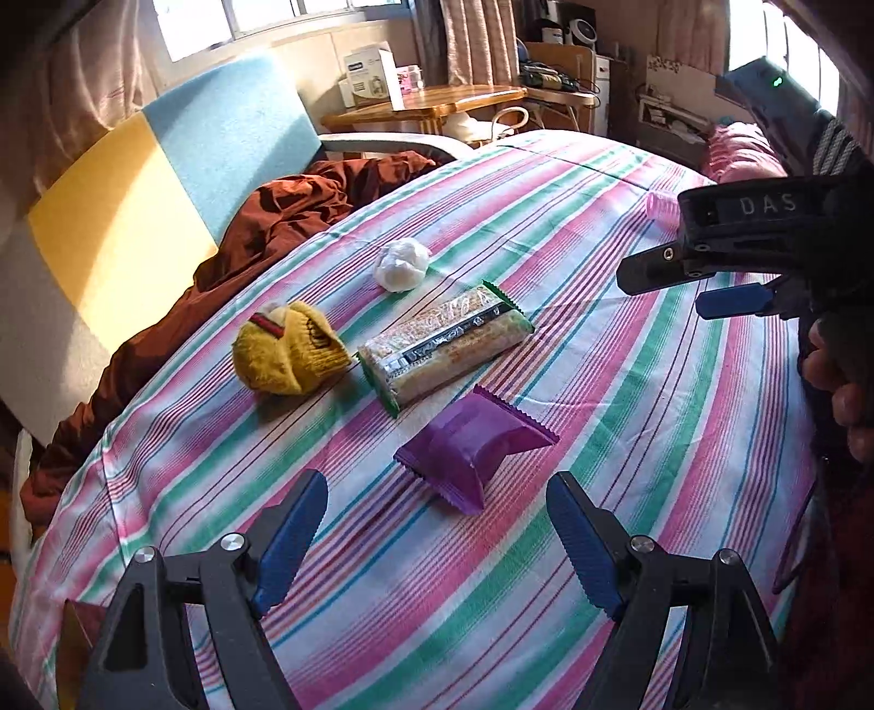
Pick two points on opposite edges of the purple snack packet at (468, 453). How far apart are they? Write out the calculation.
Real size: about 5.4 cm
Edge pixels: (432, 487), (517, 409)
Size in the image = sqrt((517 - 432)^2 + (487 - 409)^2) = 115 px
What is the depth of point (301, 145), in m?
0.655
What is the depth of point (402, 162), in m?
0.495
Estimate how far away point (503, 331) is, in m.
0.201
